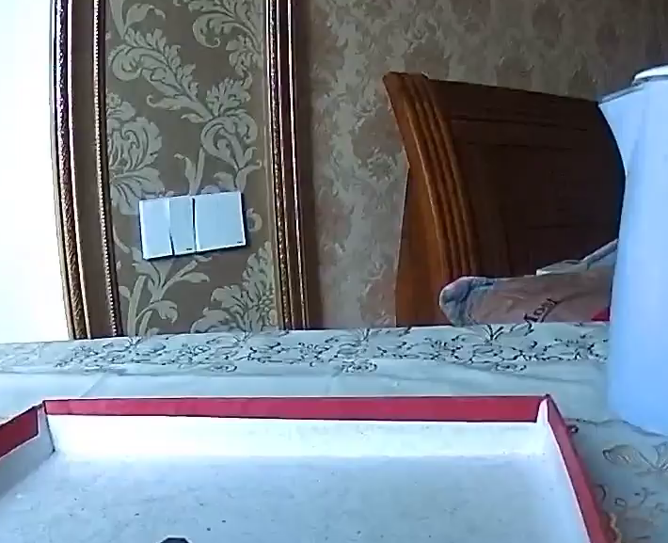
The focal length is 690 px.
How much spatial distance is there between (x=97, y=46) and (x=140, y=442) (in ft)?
2.555

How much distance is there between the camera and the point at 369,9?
133.4 cm

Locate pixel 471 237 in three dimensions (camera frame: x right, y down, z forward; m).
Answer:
(0.257, -0.066, 1.306)

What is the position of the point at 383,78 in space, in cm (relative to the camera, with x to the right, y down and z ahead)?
(9.0, -38.3, 135.4)

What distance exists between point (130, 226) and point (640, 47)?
1.579 m

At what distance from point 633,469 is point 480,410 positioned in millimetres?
90

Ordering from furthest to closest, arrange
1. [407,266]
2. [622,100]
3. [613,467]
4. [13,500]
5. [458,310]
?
[407,266] → [458,310] → [622,100] → [13,500] → [613,467]

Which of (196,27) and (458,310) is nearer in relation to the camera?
(196,27)

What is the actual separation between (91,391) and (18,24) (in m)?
0.646

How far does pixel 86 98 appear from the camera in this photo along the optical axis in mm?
990

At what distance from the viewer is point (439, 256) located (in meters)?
1.289

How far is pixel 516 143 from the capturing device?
4.728 ft

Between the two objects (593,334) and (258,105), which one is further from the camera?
(258,105)

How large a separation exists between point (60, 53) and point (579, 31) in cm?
131.8

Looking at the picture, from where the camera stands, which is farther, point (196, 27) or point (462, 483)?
point (196, 27)

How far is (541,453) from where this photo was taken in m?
0.354

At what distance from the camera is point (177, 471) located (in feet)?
1.311

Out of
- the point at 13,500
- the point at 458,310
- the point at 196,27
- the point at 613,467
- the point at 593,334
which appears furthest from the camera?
the point at 458,310

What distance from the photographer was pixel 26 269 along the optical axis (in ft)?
3.236

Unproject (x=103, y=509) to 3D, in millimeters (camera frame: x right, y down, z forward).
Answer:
(-132, 127, 361)

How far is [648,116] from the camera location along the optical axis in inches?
15.41

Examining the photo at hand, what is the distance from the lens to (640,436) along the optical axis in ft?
1.202

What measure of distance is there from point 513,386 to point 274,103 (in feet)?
2.681
